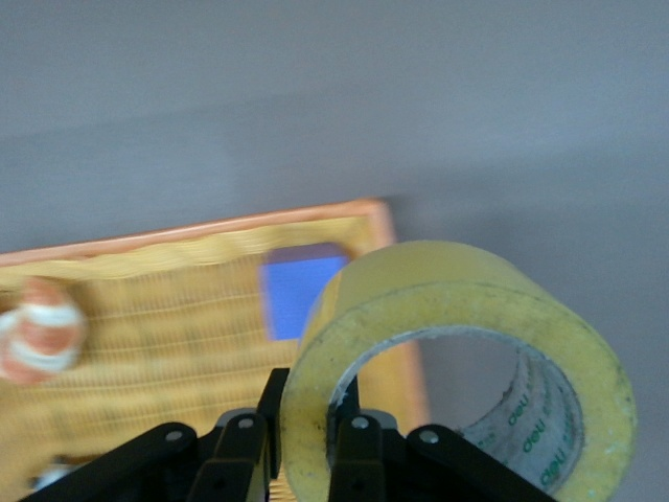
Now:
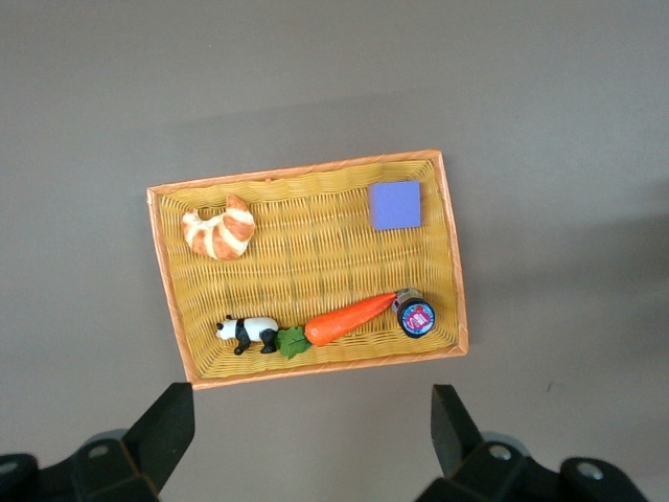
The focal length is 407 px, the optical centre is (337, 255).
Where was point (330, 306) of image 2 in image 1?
hidden
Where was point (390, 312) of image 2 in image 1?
hidden
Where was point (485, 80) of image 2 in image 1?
[462, 66]
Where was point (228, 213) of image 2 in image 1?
[24, 313]
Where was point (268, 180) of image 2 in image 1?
[80, 258]
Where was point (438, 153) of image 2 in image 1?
[375, 206]
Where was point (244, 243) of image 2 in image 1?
[58, 354]
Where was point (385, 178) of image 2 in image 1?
[293, 241]
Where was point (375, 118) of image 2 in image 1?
[279, 136]
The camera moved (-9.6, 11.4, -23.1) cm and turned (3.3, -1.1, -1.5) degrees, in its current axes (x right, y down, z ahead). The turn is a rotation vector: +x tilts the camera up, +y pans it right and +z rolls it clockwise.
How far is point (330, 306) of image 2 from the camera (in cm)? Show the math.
Same point in image 1: hidden, so can't triangulate
Depth ~ 60.7 cm
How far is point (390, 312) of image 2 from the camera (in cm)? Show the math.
Same point in image 1: hidden, so can't triangulate
Depth ~ 60.0 cm
